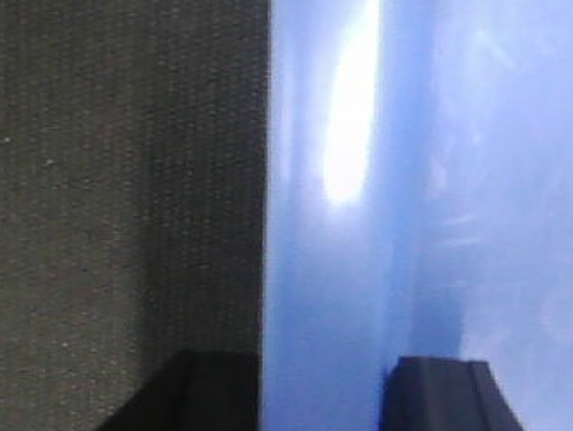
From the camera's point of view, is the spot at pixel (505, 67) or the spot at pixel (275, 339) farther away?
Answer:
the spot at pixel (505, 67)
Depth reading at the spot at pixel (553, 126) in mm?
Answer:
134 mm
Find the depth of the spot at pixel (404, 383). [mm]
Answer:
104 mm
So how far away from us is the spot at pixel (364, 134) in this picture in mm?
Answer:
93 mm
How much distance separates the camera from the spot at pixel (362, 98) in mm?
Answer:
92 mm
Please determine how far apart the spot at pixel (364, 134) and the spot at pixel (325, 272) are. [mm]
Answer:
16 mm
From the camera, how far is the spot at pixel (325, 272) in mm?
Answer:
96 mm
